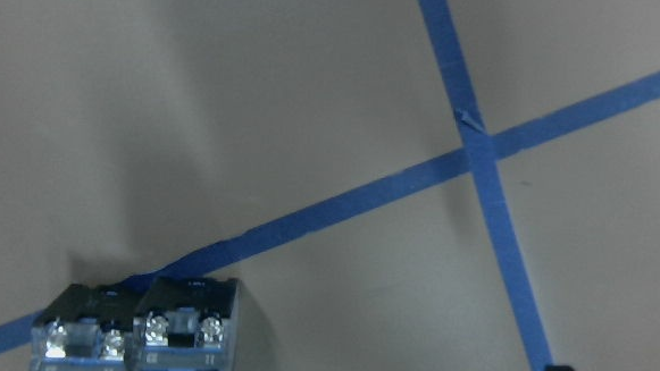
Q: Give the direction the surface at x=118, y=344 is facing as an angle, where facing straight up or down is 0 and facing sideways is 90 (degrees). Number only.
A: 18
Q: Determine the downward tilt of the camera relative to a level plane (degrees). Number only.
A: 79
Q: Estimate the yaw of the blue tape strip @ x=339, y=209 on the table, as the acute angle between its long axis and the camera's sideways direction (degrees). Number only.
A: 21
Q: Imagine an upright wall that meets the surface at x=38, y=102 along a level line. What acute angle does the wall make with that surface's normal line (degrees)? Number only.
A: 0
